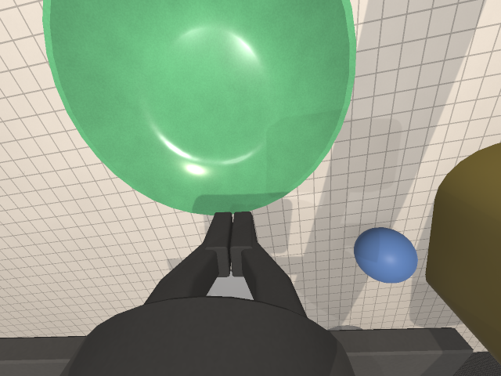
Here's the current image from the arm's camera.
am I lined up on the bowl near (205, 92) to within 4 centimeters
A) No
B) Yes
A
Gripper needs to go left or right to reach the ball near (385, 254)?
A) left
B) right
B
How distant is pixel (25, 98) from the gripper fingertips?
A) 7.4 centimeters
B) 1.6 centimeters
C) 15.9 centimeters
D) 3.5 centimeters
C
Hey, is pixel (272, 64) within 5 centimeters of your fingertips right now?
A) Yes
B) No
B
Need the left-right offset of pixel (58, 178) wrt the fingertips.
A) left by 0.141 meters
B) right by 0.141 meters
A
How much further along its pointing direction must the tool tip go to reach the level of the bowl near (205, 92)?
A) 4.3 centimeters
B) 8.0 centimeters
A
